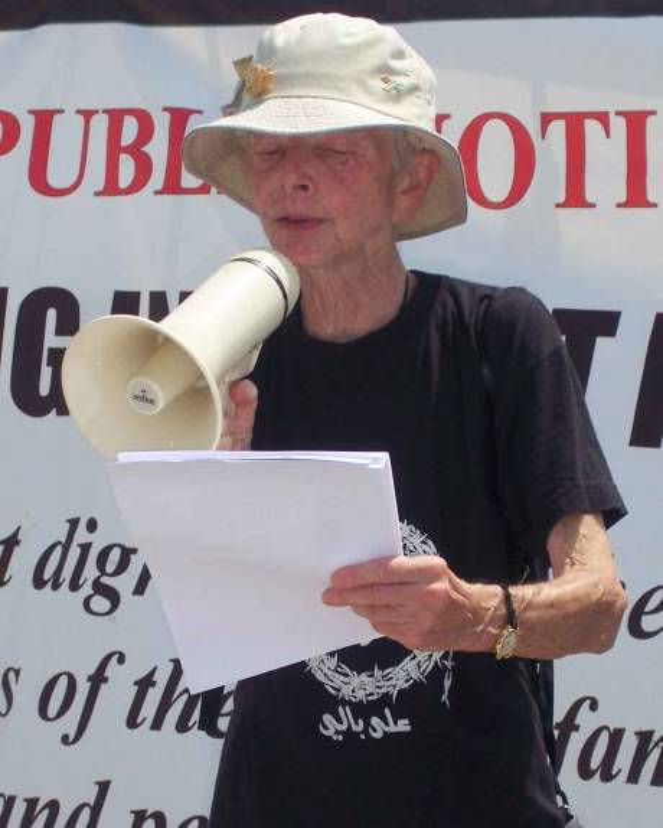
Q1. So how far away from us is the t-shirt sleeve at (x=541, y=424) in this picture in centimeters? Leave out the unit.
A1. 177

Q2. Let me know the length of the t-shirt sleeve at (x=541, y=424). (in centimeters) Leave out the unit.
A2. 23

Q3. How wide must the gripper open to fit around the white paper at (x=254, y=550) in centimeters? Leave out the unit.
A3. 21

Q4. Depth reading at the white paper at (x=254, y=550) in centimeters? Leave out the unit.
A4. 166

